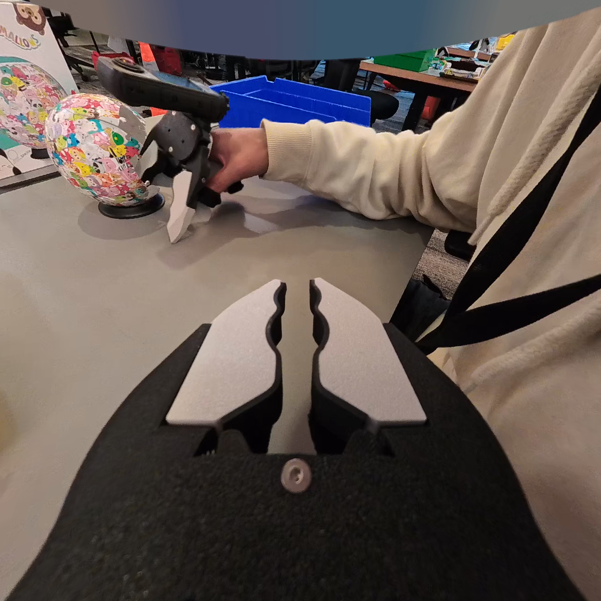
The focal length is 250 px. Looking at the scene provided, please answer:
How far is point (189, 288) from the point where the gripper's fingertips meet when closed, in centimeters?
19.5

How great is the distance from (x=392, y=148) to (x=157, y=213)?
359 mm

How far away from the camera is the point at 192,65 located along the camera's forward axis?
4321mm

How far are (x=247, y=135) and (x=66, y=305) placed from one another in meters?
0.291

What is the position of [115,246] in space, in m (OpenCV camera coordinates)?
(-0.240, -0.070, 0.327)

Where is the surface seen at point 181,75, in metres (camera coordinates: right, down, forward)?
(-1.874, -3.524, 3.957)

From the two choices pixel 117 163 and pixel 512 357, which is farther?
pixel 117 163

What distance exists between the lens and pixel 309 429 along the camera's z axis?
0.669 feet

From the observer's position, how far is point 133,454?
56mm

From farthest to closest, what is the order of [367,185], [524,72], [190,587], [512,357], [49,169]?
1. [49,169]
2. [367,185]
3. [524,72]
4. [512,357]
5. [190,587]

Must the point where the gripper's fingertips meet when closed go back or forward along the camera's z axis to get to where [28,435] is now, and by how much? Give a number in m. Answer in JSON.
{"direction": "forward", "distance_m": 0.042}

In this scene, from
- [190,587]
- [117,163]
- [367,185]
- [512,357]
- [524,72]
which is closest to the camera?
[190,587]

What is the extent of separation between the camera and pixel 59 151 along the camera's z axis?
28.8 centimetres

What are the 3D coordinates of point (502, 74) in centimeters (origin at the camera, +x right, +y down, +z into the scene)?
(20.4, -22.9, 25.5)

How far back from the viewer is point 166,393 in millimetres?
69

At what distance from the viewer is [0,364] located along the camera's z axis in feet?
0.711

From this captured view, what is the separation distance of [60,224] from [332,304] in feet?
1.416

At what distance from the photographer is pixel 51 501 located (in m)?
0.163

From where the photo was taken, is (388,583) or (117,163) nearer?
(388,583)

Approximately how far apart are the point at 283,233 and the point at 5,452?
0.340 meters

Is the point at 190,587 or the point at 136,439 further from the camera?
the point at 136,439

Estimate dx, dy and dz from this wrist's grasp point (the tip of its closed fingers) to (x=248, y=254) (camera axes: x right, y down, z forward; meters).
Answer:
(-0.069, -0.052, 0.195)

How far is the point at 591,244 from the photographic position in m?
0.140

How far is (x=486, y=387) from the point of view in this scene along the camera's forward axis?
0.191 meters

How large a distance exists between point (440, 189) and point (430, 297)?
186 millimetres

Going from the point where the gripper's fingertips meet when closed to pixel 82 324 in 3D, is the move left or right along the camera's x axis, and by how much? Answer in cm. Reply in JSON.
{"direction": "left", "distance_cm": 21.4}

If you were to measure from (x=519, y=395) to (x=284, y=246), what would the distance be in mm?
289
